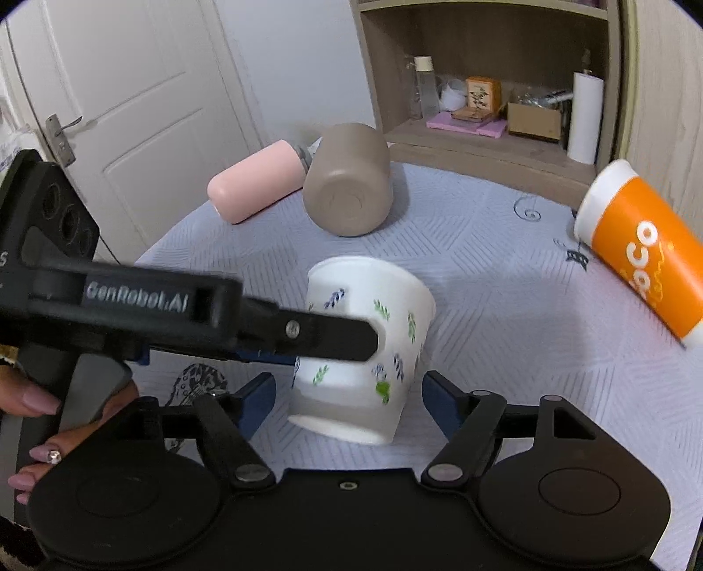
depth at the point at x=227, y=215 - 32.9cm
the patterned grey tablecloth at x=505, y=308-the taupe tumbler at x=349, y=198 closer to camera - The patterned grey tablecloth
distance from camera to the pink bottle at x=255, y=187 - 32.2cm
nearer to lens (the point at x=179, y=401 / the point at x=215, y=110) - The point at x=179, y=401
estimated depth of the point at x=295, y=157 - 32.5cm
